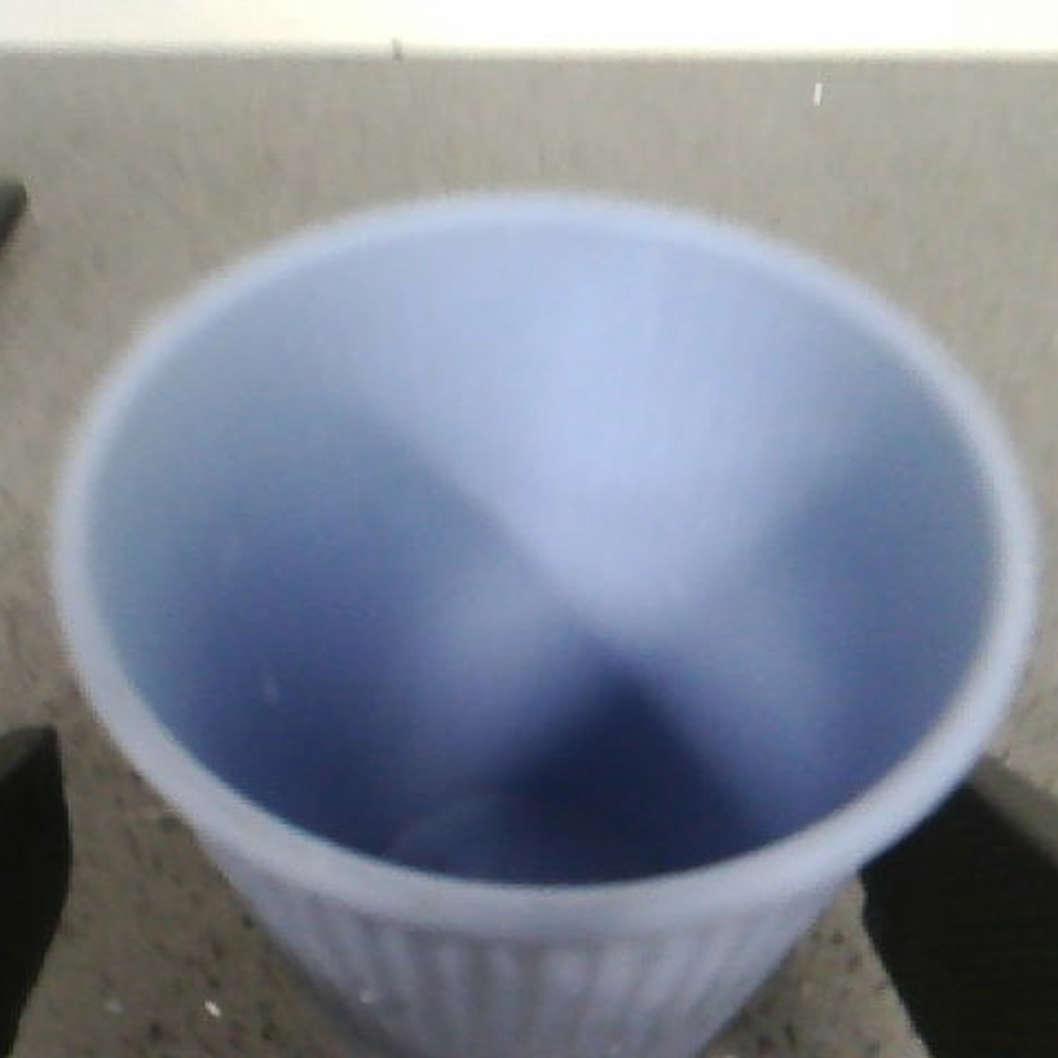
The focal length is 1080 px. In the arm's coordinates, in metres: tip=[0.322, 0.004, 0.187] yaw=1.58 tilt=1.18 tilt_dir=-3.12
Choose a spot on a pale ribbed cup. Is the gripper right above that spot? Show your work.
Pale ribbed cup: at (541, 640)
Spot straight below the gripper: (495, 1048)
Gap right in the image ≈ 0.009 m
Gap up in the image ≈ 0.038 m
Image right, in the arm's axes = (cos(yaw), sin(yaw)) = (cos(1.58), sin(1.58)) = (-0.009, 1.000)
Image up, in the arm's axes = (-sin(yaw), cos(yaw)) = (-1.000, -0.009)
Move = gap right × image right + gap up × image up = 0.009 × (-0.009, 1.000) + 0.038 × (-1.000, -0.009) = (-0.038, 0.009) m
New position = tip + move = (0.322, 0.004) + (-0.038, 0.009) = (0.284, 0.013) m
Length of the move = √((-0.038)² + 0.009²) = 0.039 m
Lined up (within 0.02 m)? 0.039 ≥ 0.02, so no
